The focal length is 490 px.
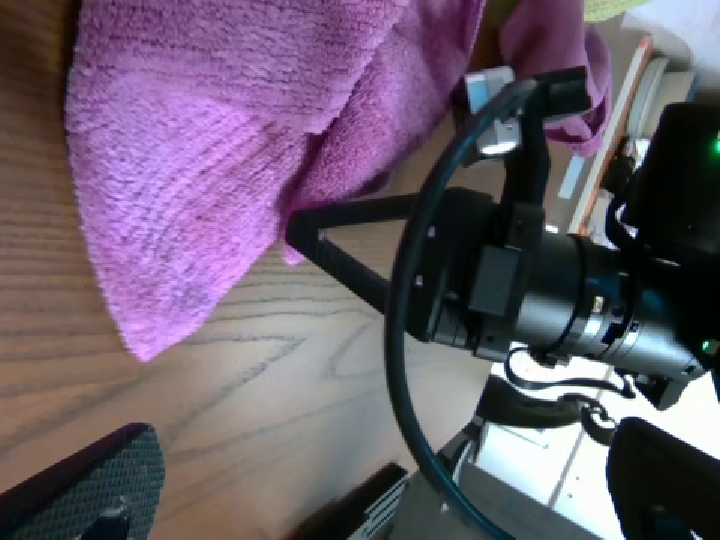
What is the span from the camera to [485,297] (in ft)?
0.596

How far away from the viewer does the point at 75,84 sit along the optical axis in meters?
0.144

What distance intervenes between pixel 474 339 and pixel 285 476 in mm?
231

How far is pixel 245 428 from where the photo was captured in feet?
0.957

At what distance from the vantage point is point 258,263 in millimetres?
247

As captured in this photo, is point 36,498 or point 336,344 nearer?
point 36,498

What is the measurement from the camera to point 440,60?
26.0 cm

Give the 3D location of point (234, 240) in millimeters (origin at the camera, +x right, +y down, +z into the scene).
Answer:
(-54, -13, 215)

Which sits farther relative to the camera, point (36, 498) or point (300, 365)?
point (300, 365)

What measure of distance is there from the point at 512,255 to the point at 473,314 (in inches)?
1.06

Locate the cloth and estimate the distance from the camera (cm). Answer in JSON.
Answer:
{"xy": [224, 165], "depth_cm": 19.5}

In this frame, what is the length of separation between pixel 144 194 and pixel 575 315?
0.170m

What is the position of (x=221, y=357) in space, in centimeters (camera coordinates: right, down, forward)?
(-7.0, 4.5, 25.0)

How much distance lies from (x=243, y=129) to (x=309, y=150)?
1.55 inches

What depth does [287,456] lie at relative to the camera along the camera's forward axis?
349mm

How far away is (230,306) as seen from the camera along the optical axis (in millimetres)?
242

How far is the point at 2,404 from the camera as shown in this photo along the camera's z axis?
0.543 ft

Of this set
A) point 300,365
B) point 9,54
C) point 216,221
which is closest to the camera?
point 9,54
